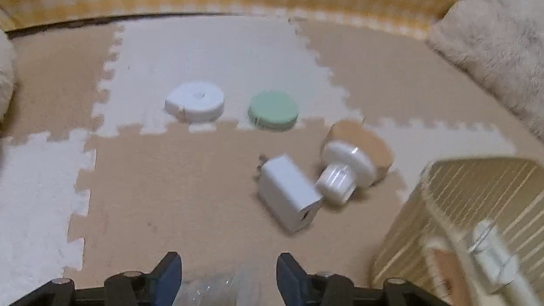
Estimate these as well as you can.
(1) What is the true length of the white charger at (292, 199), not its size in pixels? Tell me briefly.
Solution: Roughly 5.6 centimetres.
